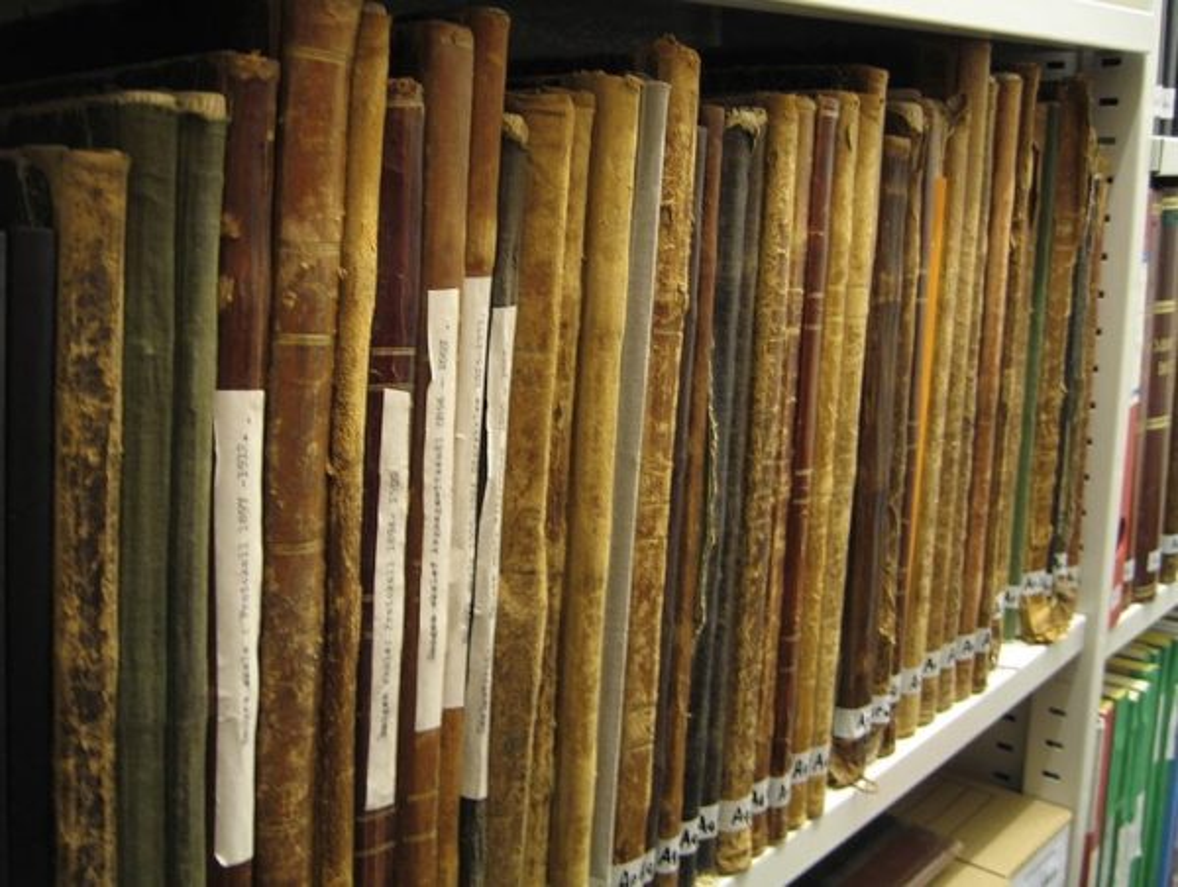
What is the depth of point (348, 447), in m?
0.463
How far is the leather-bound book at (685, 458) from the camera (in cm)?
62.5
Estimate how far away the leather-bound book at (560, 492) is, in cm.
55.9
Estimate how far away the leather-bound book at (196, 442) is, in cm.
41.7
